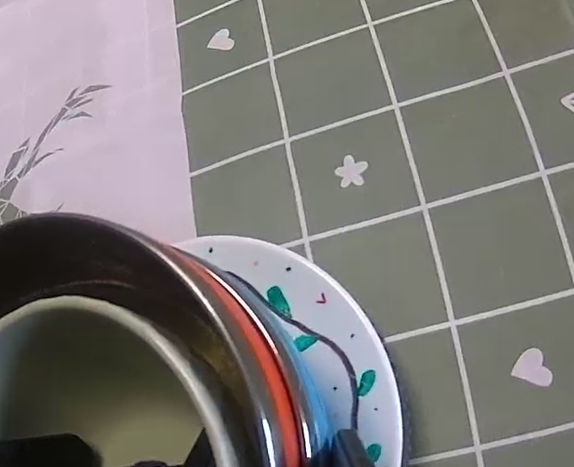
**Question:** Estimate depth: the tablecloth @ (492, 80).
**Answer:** 24.1cm

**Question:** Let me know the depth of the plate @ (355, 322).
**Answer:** 20.6cm

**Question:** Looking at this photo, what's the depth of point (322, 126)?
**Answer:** 26.5cm

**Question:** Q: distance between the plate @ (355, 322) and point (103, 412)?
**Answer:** 9.2cm

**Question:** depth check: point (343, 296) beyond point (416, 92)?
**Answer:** no

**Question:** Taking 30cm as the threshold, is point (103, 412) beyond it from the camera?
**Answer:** no

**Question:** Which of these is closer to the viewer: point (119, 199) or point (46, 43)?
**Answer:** point (119, 199)

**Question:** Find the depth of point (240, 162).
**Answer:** 27.4cm

